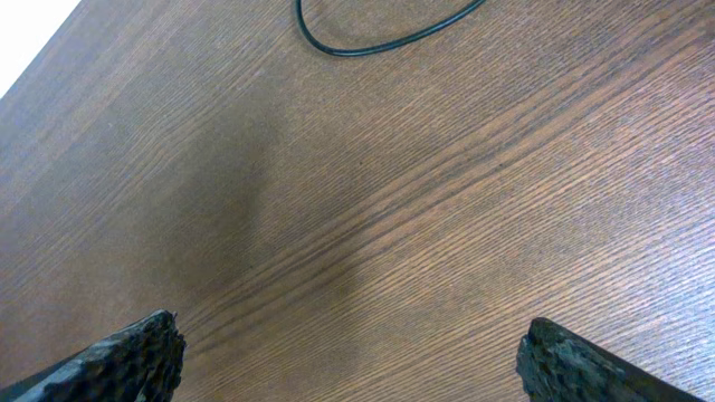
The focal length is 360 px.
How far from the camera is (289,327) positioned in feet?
0.834

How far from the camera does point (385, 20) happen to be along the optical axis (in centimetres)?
25.2

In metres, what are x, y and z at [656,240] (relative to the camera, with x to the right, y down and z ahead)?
(0.150, 0.020, 0.178)

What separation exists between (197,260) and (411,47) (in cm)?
23.2

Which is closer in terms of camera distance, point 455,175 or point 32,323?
point 455,175

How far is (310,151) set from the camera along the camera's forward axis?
0.264 metres

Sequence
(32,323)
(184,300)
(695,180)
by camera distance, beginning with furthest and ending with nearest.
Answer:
(32,323) > (184,300) > (695,180)

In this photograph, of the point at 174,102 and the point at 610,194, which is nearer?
the point at 610,194

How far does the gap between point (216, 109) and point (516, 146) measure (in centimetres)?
23.7

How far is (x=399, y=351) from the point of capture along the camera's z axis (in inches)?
8.76

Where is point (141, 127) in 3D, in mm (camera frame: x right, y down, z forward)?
(-203, -69, 343)

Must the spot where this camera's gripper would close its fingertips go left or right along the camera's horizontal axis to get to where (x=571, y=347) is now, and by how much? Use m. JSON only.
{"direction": "right", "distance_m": 0.046}

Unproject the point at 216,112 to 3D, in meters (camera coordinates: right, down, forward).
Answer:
(-0.117, -0.075, 0.306)

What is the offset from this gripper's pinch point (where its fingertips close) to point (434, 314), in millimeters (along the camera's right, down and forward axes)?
(48, 33, 122)

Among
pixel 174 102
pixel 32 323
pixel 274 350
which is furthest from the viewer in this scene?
pixel 32 323

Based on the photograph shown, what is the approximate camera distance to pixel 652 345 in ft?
0.573

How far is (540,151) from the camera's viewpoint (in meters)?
0.204

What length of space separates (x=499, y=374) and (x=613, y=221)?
0.334 ft

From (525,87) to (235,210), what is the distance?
0.724 ft

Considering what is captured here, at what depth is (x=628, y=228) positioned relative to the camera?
18.4 cm

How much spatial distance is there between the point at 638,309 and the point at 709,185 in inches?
2.70

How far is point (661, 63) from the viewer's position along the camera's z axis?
18.6 centimetres

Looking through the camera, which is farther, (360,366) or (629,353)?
(360,366)

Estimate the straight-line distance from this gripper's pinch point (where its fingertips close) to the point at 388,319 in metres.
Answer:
0.140

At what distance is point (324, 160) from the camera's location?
0.258 metres

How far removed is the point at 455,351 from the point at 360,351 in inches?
2.36

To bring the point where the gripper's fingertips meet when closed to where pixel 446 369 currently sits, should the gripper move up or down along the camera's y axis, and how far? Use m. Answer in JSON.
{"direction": "down", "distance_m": 0.064}
